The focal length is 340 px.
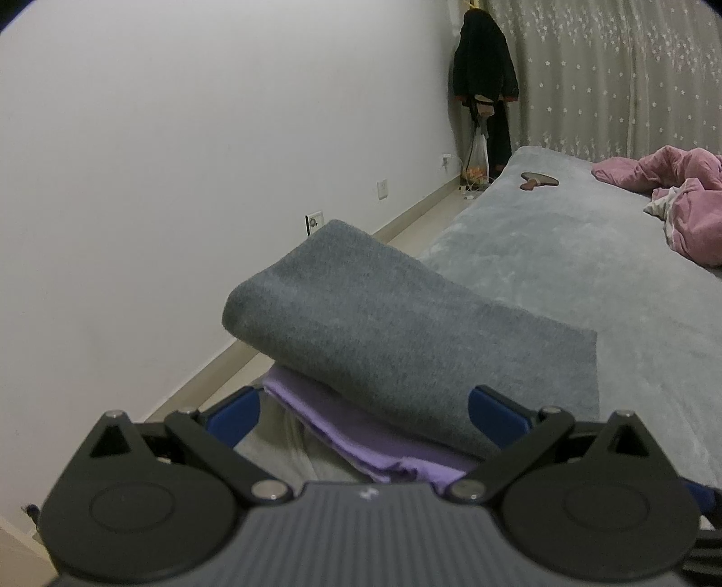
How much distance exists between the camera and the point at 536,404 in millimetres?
197

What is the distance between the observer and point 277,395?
10.05 inches

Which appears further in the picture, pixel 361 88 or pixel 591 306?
pixel 361 88

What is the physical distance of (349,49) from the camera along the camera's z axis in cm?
110.0

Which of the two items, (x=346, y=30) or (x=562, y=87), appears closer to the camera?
(x=346, y=30)

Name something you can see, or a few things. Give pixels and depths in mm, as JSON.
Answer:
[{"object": "folded grey garment", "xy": [397, 343], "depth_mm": 232}]

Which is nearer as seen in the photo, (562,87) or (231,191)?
(231,191)

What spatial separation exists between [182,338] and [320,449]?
0.77 m

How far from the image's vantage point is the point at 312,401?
249 millimetres

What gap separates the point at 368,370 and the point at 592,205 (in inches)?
34.30

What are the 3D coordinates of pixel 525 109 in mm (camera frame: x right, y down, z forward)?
(1153, -1486, 1973)

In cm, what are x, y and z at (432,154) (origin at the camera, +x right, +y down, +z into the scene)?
(40.7, -101.0, 199.0)

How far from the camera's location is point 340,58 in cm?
107.8

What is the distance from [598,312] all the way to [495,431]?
36.3 cm

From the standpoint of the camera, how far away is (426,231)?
1.79 m

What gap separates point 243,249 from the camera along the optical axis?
969mm

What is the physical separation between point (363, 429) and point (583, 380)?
0.17m

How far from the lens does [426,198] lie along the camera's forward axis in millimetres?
2024
